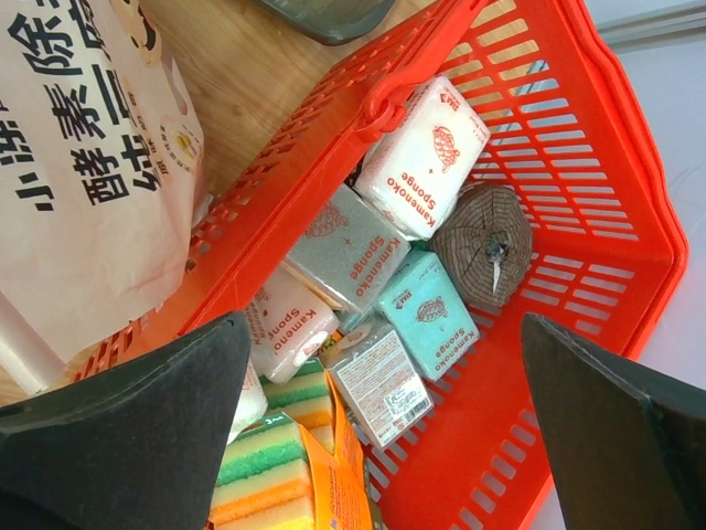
To place the red basket located at [521, 54] at the printed paper litter bag located at [63, 131], the robot would have to move it horizontally to the left in the image.
With the printed paper litter bag located at [63, 131] as reference, camera depth of the red basket located at [521, 54]: farther.
